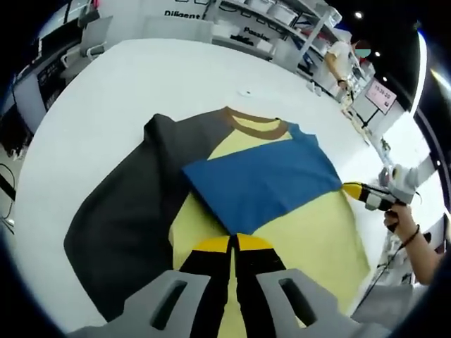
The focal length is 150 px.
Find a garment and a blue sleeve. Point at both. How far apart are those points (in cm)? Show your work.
Garment: at (304, 239), depth: about 16.7 cm
Blue sleeve: at (261, 184), depth: about 17.9 cm
Gap across the image: about 9.8 cm
Depth gap = 17.9 - 16.7 = 1.2 cm
Straight-line distance = sqrt(gap across the image^2 + depth gap^2) = sqrt(9.8^2 + 1.2^2) = 9.9 cm
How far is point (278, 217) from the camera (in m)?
0.170
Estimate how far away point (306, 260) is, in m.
0.150
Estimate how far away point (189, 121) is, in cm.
20.3
